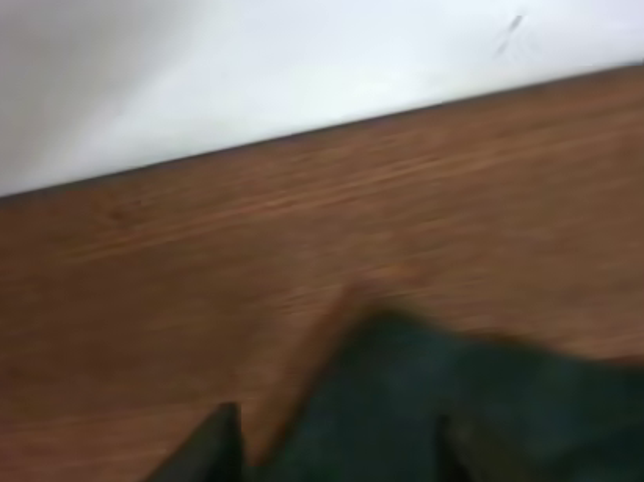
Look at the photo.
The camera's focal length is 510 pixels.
1. Quick one: depth of the dark sleeve cloth seen at 530,421?
Roughly 5.6 inches.
2. Quick sanity check: point 248,135 more than 4 inches out from the camera? (yes/no)
Yes.
3. Can you tell how far the white wall seen at 155,44 is from the camera?
Roughly 6.2 inches.
4. What is the distance between the camera and point 580,100?
Roughly 6.7 inches.
5. Say which is more distant from the camera: point 574,368 or point 3,190.
Point 3,190.
